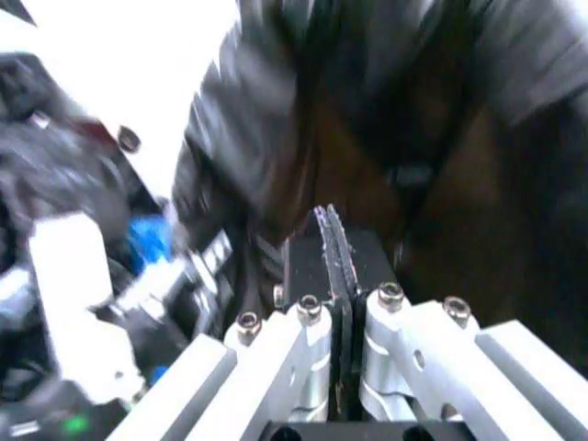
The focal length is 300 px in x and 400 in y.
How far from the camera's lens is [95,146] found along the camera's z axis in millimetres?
669

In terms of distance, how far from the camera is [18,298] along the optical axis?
1.589 feet

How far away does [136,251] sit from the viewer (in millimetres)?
646

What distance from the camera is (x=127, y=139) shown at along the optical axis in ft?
2.256

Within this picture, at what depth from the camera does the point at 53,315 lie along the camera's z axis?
264mm

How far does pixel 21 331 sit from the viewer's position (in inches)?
19.71

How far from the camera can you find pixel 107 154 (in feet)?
2.251
